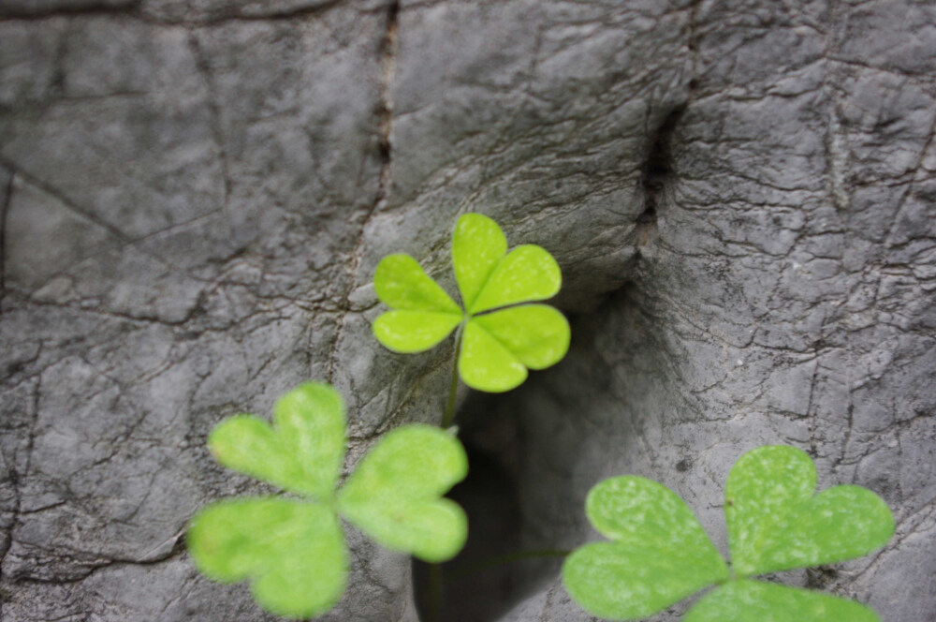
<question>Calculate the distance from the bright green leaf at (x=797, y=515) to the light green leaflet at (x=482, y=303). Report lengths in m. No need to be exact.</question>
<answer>They're about 0.03 meters apart.</answer>
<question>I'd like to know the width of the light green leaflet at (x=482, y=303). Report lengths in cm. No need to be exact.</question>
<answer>About 2 centimeters, judging by the image.</answer>
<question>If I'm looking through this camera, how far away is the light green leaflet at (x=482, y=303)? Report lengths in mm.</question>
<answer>That's 81 millimeters.</answer>
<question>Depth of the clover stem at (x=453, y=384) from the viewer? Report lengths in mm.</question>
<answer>Depth: 85 millimeters.</answer>
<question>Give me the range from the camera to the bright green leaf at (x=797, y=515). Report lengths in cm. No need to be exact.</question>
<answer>It's roughly 8 centimeters from the lens.</answer>
